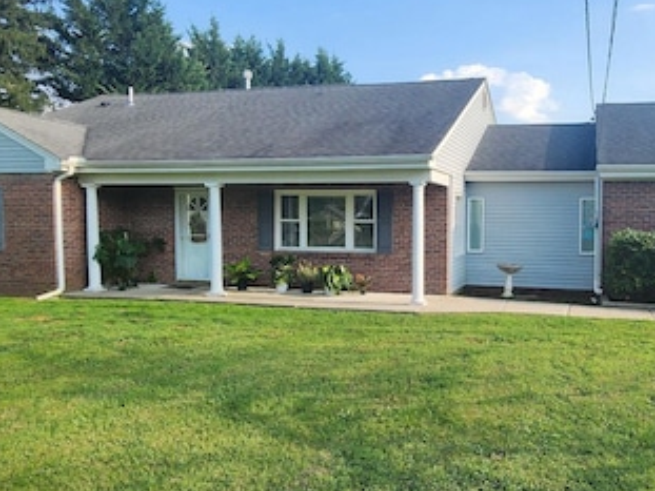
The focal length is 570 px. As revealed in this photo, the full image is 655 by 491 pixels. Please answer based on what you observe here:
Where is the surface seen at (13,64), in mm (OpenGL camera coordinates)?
(-12439, 7500, -27518)

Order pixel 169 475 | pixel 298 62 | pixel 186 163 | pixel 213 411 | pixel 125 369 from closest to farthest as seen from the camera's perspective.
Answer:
pixel 169 475
pixel 213 411
pixel 125 369
pixel 186 163
pixel 298 62

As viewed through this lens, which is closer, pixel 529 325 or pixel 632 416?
pixel 632 416

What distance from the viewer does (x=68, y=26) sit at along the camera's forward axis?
100ft

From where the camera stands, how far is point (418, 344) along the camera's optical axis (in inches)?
269

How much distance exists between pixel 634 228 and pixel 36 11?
1116 inches

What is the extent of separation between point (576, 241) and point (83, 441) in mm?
9901

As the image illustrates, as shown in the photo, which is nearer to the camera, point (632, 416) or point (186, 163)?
point (632, 416)

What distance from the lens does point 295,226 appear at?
41.6 ft

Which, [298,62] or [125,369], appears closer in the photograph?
[125,369]

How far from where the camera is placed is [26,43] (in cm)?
2724

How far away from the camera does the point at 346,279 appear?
37.9 ft

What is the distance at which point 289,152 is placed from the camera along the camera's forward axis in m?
11.4

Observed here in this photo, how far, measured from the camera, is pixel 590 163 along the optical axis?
11.5 meters

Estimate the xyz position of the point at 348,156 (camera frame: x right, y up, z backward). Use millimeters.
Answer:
(459, 1606, -10538)

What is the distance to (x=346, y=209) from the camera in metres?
12.2

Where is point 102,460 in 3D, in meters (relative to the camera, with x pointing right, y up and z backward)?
(-1.39, -1.40, -4.13)

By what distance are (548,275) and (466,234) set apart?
2.04 meters

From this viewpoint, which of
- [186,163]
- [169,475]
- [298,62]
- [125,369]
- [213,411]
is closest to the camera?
[169,475]

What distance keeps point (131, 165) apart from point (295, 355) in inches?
280

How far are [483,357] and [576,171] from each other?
687 cm

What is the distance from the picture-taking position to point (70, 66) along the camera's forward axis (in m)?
30.4

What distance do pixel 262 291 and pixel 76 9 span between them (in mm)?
23886
